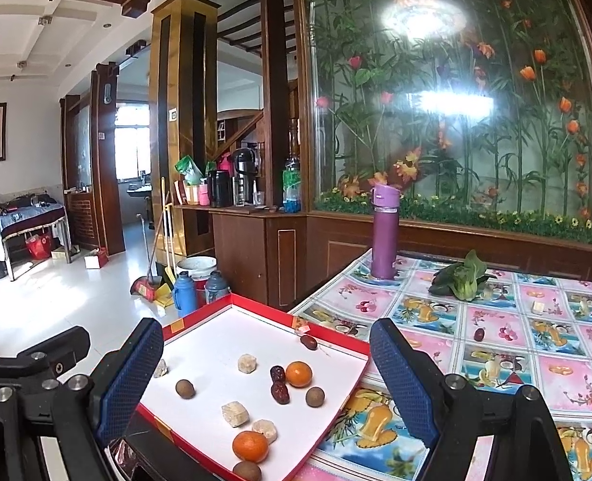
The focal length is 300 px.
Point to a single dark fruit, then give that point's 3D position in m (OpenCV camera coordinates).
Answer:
(480,334), at (0.313, 0.155, 0.408)

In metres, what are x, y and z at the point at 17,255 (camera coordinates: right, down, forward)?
(-3.512, 0.194, 2.493)

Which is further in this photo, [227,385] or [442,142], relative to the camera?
[442,142]

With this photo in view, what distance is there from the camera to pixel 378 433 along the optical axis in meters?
0.262

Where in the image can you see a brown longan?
(247, 473)

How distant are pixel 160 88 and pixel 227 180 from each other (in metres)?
1.062

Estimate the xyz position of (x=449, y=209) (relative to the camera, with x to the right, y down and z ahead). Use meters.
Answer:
(0.806, -0.161, 1.395)

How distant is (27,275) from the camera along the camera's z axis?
2.330 metres

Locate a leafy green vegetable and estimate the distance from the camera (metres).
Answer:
(461, 280), 0.550 metres

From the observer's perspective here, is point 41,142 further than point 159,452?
Yes

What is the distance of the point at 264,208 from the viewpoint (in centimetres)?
178.1

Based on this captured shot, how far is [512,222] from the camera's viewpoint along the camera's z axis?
1209 mm

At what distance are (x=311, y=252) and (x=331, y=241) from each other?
15.2 cm

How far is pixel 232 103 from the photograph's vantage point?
5.374m

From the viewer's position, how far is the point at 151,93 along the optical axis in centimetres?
203.4

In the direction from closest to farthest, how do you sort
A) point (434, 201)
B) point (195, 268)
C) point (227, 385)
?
1. point (227, 385)
2. point (434, 201)
3. point (195, 268)

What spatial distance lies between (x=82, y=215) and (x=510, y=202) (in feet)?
14.872

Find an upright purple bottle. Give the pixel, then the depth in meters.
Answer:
(383,232), 0.676 meters

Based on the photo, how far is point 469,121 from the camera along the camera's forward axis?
1228mm

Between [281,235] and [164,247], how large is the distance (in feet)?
3.608

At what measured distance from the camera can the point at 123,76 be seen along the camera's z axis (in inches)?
140.27

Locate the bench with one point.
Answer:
[558,376]
